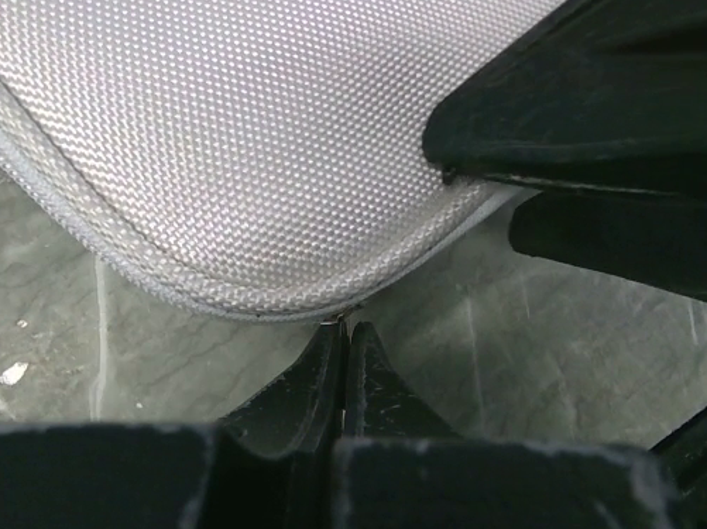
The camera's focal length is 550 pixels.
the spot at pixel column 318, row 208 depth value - 0.10 metres.
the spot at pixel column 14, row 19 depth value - 0.12 metres.
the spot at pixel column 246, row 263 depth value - 0.10 metres.
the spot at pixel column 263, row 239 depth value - 0.10 metres.
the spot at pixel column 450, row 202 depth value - 0.11 metres.
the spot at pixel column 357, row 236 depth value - 0.10 metres.
